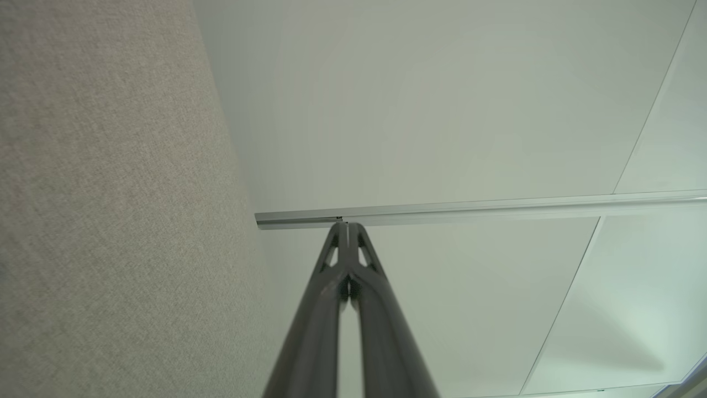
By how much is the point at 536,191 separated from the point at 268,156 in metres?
0.461

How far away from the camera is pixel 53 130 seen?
133 millimetres

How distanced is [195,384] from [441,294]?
471 mm

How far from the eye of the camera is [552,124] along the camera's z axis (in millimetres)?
410

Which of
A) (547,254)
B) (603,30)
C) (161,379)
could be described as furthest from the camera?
(547,254)

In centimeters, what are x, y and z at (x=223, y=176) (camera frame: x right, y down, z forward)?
(-14.9, -1.8, 31.4)

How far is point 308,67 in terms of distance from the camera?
0.396 meters

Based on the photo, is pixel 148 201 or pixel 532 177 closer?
pixel 148 201

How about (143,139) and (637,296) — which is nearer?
(143,139)

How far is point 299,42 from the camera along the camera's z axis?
38.2 cm

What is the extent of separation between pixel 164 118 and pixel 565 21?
1.610ft

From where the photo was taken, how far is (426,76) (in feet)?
1.297

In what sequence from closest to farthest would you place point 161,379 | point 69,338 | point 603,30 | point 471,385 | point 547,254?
point 69,338, point 161,379, point 603,30, point 547,254, point 471,385

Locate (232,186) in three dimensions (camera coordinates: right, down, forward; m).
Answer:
(-0.147, -0.007, 0.332)

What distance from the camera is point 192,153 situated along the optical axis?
0.255m

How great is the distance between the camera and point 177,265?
0.731 ft

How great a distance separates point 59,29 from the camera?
0.448 ft

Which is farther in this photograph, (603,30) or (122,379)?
(603,30)

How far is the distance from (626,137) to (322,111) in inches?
19.37

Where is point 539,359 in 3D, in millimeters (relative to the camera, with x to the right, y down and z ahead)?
(474, 421, 658)

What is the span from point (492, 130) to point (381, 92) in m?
0.186

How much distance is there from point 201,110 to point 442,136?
0.336 meters

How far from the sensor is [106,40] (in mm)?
167
